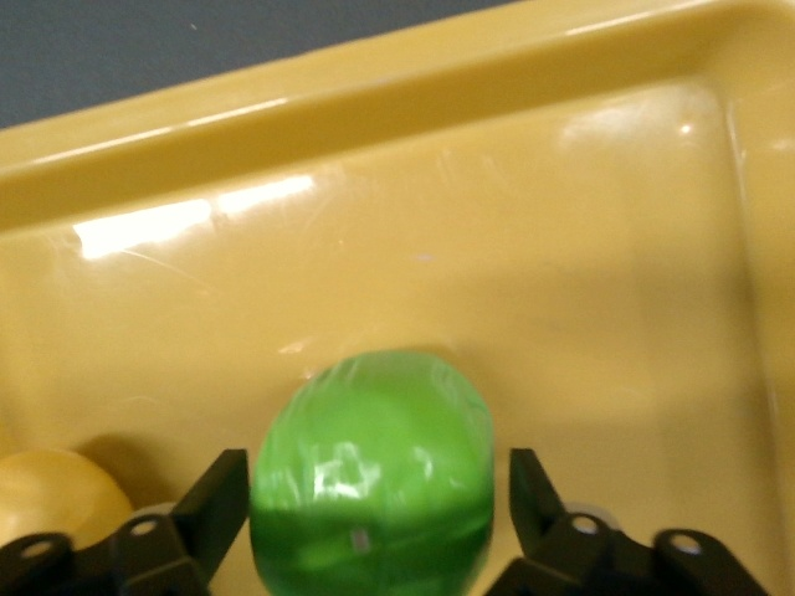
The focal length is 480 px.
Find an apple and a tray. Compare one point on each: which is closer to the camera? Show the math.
Apple: at (369, 478), depth ≈ 11.4 cm
Tray: at (372, 112), depth ≈ 15.6 cm
Compare the depths: 11.4 < 15.6
Answer: apple
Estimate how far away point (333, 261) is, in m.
0.171
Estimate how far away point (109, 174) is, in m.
0.161
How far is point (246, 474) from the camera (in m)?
0.152
